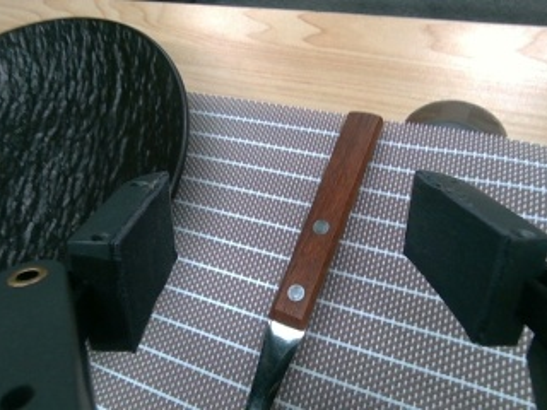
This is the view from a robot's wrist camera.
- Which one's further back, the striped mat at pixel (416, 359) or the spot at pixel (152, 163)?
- The spot at pixel (152, 163).
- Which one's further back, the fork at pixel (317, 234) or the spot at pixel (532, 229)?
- The fork at pixel (317, 234).
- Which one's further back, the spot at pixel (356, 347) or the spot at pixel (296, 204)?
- The spot at pixel (296, 204).
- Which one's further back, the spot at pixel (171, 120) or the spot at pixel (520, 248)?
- The spot at pixel (171, 120).
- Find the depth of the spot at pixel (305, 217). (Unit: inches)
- 6.2 inches.
